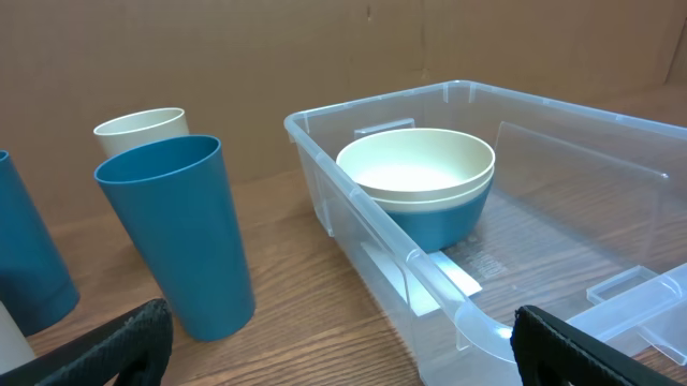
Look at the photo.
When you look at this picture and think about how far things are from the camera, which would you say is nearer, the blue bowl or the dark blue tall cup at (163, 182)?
The dark blue tall cup.

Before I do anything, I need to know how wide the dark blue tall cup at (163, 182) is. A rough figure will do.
8 cm.

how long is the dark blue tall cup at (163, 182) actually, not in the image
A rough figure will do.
18 cm.

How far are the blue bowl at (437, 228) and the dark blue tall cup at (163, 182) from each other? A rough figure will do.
24 cm.

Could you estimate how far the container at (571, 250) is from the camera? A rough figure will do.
36 cm.

